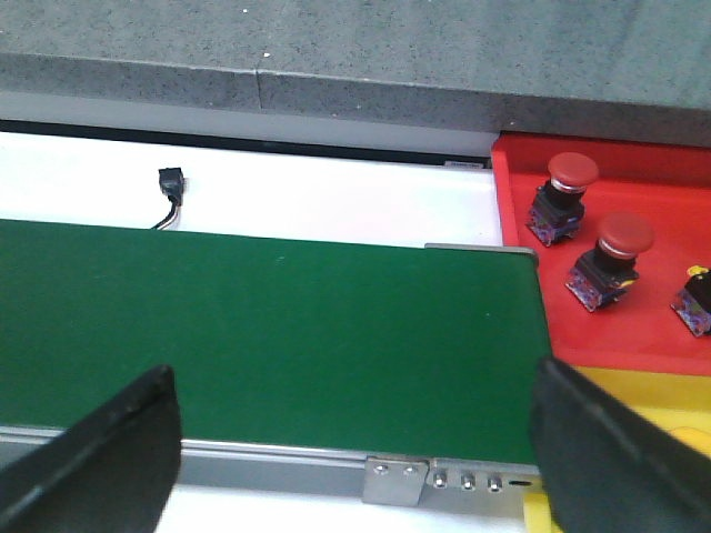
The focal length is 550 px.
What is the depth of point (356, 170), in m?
0.541
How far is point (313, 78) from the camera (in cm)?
47.5
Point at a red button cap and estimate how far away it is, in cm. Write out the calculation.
Location: (573, 169)
Edges: (549, 169), (598, 169)
Apparent span = 598 − 549 = 49 px
Real span ≈ 3.6 cm
Depth = focal length × real span / apparent span = 550 × 3.6 / 49 = 40.4 cm
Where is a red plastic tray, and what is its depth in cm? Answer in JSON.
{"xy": [658, 182], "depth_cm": 52.8}
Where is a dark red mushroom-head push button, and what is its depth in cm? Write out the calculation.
Location: (557, 211)
Edges: (544, 245), (579, 153)
Apparent span = √((579 − 544)² + (245 − 153)²) = 98 px
Real span ≈ 8.2 cm
Depth = focal length × real span / apparent span = 550 × 8.2 / 98 = 46.0 cm
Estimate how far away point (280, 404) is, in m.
0.305
